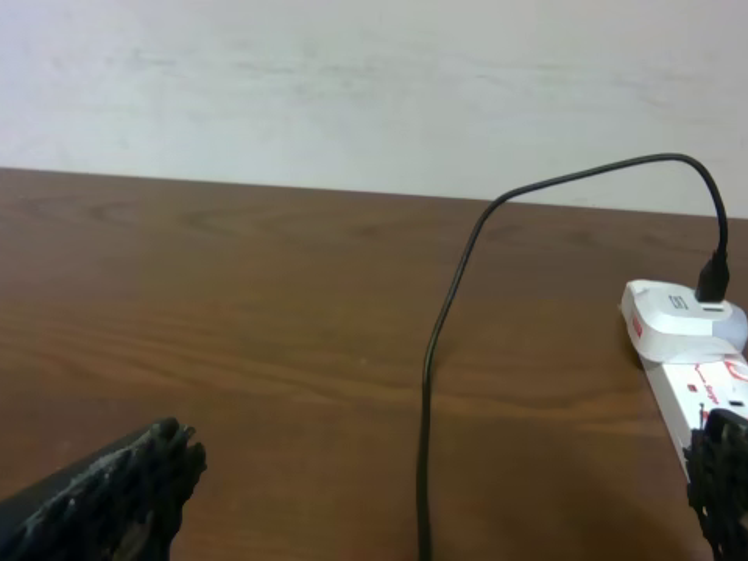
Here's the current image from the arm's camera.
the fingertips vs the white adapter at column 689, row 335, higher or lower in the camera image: lower
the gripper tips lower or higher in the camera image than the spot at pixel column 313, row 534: higher
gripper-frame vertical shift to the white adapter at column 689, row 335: 9 cm down
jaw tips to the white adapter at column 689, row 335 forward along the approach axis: 20 cm
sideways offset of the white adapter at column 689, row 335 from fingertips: 16 cm right
